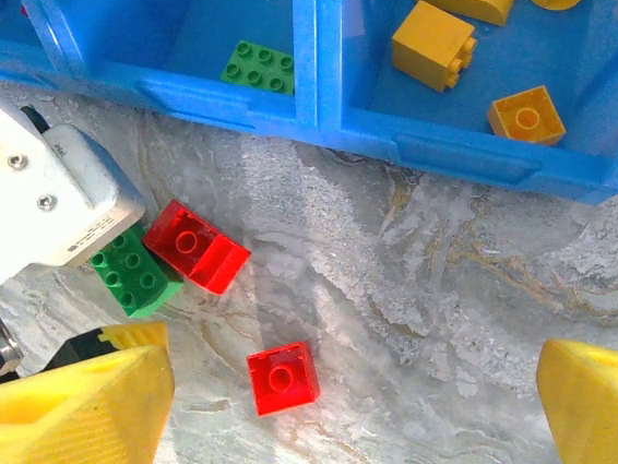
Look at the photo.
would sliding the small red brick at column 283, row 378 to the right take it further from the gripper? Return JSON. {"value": false}
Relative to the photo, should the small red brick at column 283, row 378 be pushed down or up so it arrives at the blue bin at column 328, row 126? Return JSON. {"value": "up"}
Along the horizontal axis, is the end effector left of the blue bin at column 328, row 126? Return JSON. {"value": false}
